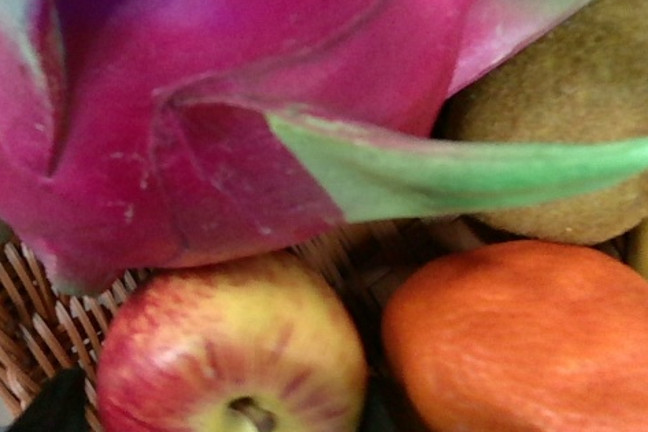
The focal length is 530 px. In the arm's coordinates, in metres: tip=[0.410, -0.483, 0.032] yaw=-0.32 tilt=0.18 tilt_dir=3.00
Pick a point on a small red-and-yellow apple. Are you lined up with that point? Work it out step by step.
Small red-and-yellow apple: pixel (229, 387)
Going straight down, the gripper lands at: (225, 408)
Offset right in the image ≈ 0.012 m
Offset up in the image ≈ 0.028 m
Image right, in the arm's axes = (cos(yaw), sin(yaw)) = (cos(-0.32), sin(-0.32)) = (0.949, -0.315)
Image up, in the arm's axes = (-sin(yaw), cos(yaw)) = (0.315, 0.949)
Move = offset right × image right + offset up × image up = 0.012 × (0.949, -0.315) + 0.028 × (0.315, 0.949) = (0.020, 0.023) m
New position = tip + move = (0.410, -0.483) + (0.020, 0.023) = (0.430, -0.460) m
Distance to move = √(0.020² + 0.023²) = 0.030 m
Lined up (within 0.02 m)? 0.030 ≥ 0.02, so no
